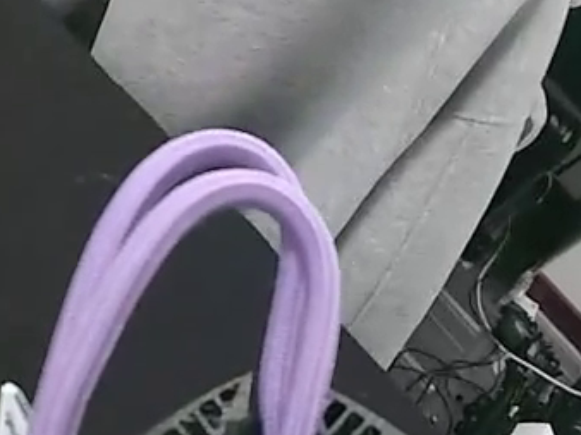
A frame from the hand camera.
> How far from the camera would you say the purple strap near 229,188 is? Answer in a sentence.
In this image, the depth of the purple strap near 229,188 is roughly 0.110 meters.
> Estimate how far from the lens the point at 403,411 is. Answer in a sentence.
The z-distance from the camera to the point at 403,411 is 0.513 meters.
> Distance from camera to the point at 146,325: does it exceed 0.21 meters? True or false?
True.
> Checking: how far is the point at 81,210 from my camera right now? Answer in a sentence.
Looking through the camera, the point at 81,210 is about 0.472 meters away.
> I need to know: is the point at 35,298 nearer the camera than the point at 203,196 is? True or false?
False.
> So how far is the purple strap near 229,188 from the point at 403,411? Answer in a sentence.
The segment joining the purple strap near 229,188 and the point at 403,411 has a length of 0.433 meters.
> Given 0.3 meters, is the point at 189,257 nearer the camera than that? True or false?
False.
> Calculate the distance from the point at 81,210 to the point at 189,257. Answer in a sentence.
The point at 189,257 lies at a distance from the point at 81,210 of about 0.071 meters.
